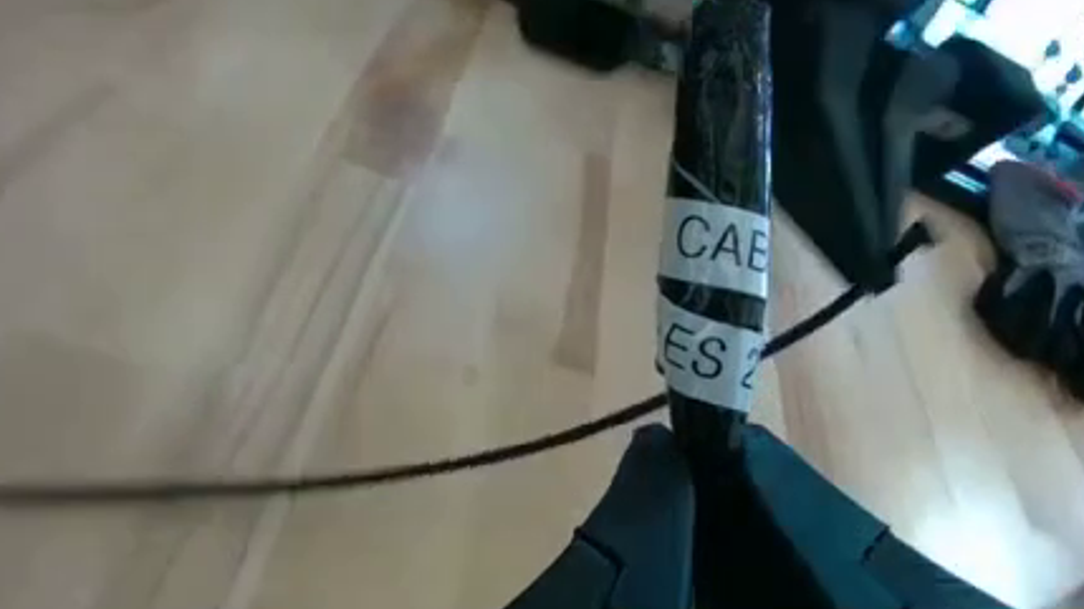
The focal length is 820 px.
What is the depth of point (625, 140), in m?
0.45
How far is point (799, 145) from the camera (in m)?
0.24
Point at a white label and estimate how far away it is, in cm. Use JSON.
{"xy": [711, 349], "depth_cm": 9.2}
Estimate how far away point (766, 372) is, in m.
0.37
